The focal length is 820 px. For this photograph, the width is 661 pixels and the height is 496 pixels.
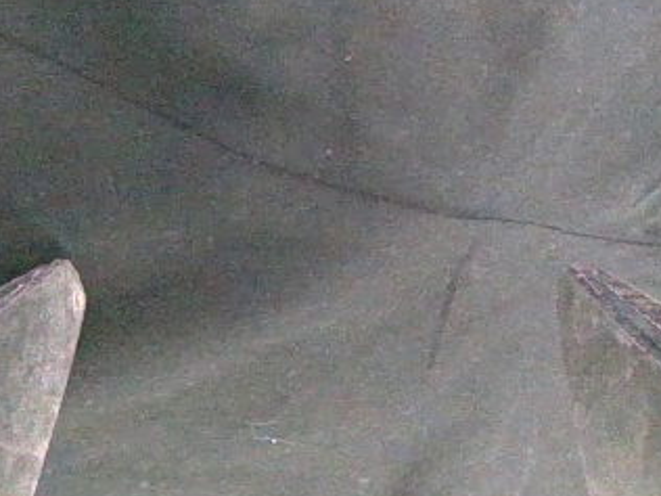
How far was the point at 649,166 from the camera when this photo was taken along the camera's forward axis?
210 mm

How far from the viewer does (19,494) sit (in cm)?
12.6

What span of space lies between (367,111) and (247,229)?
35 millimetres

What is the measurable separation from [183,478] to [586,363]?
11.0 centimetres

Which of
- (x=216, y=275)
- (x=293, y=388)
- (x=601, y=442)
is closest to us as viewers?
(x=601, y=442)

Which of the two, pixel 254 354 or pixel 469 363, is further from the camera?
pixel 469 363

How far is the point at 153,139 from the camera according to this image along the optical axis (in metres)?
0.155

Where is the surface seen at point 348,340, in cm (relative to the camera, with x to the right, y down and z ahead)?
(0.4, 2.2, 19.9)

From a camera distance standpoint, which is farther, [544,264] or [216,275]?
[544,264]

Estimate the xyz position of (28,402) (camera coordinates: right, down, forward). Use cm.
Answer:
(-4.6, 2.3, 12.8)

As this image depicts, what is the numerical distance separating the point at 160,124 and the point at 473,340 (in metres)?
0.104

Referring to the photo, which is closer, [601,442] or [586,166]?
[601,442]

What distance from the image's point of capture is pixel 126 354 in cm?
17.3

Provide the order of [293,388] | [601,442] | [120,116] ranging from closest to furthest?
[601,442] < [120,116] < [293,388]

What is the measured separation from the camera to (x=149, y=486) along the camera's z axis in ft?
0.650

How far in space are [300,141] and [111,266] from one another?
1.76 inches

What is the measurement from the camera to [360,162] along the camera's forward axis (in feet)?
0.577

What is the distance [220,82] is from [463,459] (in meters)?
0.136

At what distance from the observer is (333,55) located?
0.162 m

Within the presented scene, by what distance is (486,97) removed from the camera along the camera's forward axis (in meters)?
0.182

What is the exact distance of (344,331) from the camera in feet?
0.646

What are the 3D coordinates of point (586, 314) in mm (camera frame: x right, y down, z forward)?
(41, 11, 131)

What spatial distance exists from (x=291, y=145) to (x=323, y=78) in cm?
1.5
